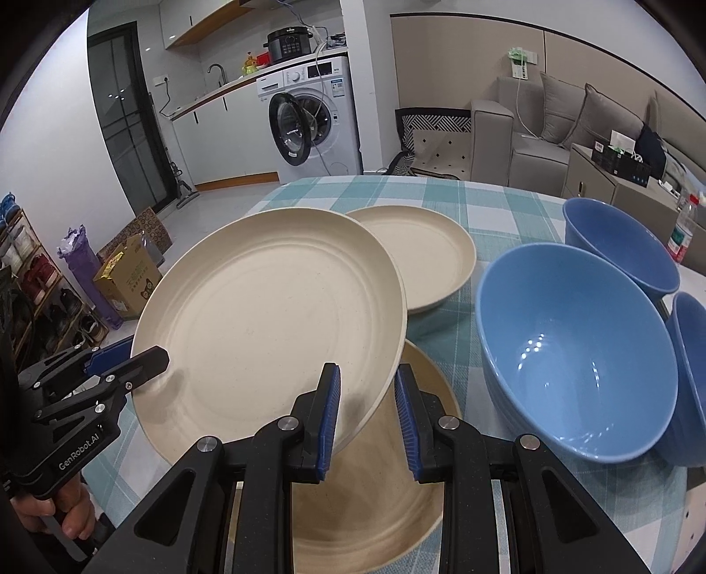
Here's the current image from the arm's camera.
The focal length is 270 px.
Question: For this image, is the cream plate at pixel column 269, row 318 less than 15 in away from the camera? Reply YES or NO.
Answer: YES

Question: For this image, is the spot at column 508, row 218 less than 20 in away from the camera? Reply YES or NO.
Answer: YES

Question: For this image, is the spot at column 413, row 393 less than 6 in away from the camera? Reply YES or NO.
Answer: YES

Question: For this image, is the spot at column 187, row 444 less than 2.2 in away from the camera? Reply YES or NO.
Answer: NO

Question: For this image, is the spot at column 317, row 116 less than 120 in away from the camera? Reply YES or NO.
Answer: YES

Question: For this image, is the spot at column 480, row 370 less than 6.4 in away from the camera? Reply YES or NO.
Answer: NO

